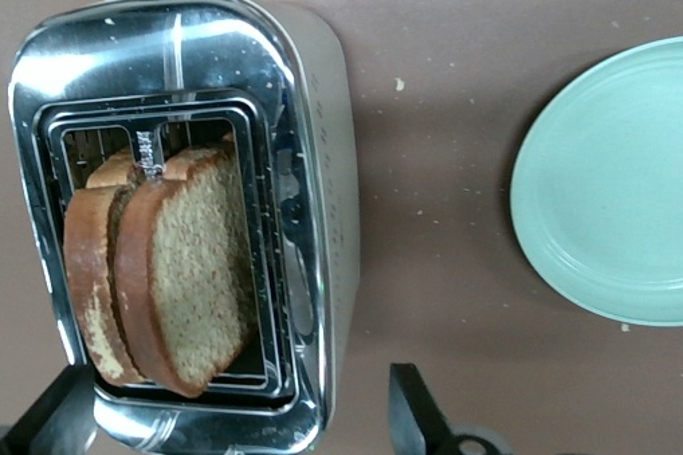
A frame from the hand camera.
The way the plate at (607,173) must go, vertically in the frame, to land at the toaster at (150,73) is up.
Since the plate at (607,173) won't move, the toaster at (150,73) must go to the right in the image to meet it.
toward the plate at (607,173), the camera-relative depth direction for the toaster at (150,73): farther
